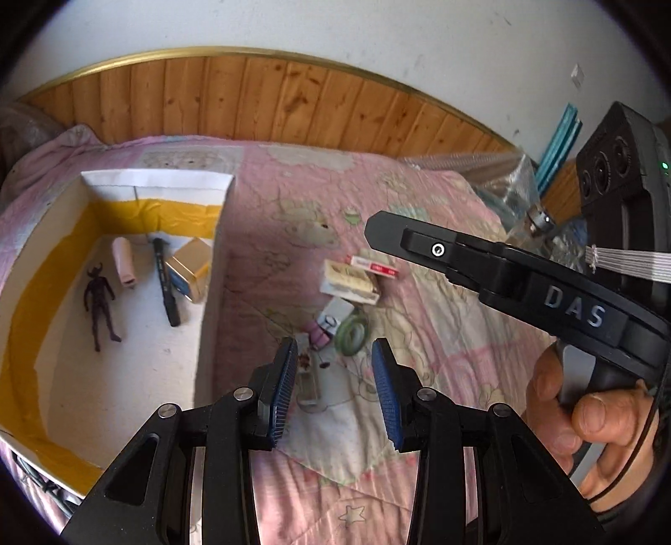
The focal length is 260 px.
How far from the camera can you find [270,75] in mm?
438

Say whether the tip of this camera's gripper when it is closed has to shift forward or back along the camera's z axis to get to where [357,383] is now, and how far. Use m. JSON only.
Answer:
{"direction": "forward", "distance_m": 0.146}

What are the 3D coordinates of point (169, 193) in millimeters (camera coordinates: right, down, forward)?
(-188, -95, 243)

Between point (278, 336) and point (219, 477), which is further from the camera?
point (278, 336)

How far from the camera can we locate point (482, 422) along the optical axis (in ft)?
0.209

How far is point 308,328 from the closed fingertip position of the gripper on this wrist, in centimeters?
17.8

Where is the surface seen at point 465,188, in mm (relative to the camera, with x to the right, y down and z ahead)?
(464, -306, 774)

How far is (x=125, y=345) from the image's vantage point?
21.3 cm

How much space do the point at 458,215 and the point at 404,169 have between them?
0.691 ft

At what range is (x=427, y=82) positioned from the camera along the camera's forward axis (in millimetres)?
525

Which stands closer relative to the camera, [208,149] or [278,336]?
[278,336]

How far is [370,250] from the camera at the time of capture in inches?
16.81

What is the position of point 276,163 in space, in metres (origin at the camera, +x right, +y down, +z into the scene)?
(-0.121, -0.247, 0.513)

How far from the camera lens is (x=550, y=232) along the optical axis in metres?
0.403

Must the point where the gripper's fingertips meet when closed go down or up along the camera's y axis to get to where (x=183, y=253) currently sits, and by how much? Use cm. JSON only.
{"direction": "up", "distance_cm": 6.1}

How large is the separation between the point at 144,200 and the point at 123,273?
92mm

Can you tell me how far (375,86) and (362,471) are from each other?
2.472 ft

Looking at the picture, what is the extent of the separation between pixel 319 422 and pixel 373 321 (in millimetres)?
155

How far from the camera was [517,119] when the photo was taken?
2.125 ft

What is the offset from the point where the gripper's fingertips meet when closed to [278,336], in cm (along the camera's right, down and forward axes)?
(-6.2, 3.5, 15.6)

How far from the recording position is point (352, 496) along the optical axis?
19.1cm

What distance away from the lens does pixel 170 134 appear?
18.51 inches

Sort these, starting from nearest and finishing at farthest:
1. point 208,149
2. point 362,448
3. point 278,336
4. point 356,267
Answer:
1. point 362,448
2. point 278,336
3. point 356,267
4. point 208,149

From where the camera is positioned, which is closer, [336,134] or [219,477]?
[219,477]

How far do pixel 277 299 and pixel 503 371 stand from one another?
403mm

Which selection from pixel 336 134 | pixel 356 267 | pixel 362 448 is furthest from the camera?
pixel 336 134

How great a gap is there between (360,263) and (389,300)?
71mm
